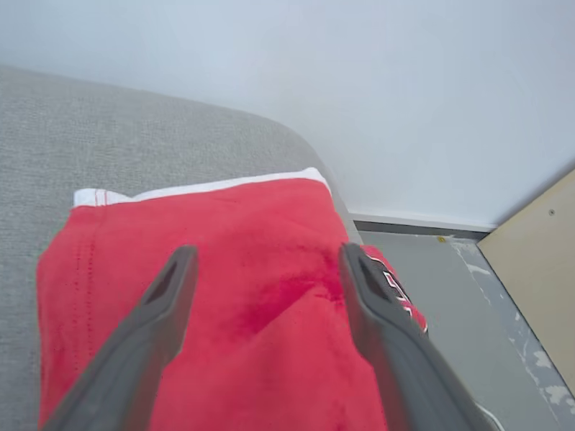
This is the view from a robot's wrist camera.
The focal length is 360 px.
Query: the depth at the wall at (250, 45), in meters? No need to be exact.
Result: 0.49 meters
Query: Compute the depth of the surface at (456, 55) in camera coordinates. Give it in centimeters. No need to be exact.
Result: 56 centimeters
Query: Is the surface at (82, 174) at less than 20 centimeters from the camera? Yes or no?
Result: no
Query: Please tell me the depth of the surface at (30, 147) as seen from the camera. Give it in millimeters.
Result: 237 millimeters
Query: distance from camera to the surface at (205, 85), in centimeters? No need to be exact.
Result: 51 centimeters
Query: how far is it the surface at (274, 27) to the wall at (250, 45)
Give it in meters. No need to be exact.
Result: 0.04 meters
